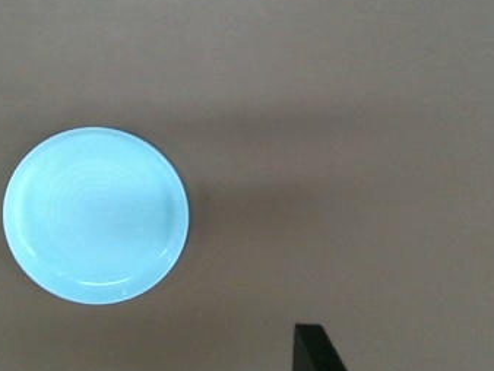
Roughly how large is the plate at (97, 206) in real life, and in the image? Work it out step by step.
True span ≈ 18.7 cm
Edge pixels: (3, 215), (187, 215)
Span in the image = 187 − 3 = 184 px
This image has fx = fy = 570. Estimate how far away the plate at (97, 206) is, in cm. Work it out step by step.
Depth = focal length × true span ÷ span in the image = 570 × 18.7 ÷ 184 = 57.9 cm
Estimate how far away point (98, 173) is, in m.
0.577
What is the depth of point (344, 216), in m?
0.587
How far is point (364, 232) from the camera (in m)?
0.591
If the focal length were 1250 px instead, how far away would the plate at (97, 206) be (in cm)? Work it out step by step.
Depth = focal length × true span ÷ span in the image = 1250 × 18.7 ÷ 184 = 127.0 cm
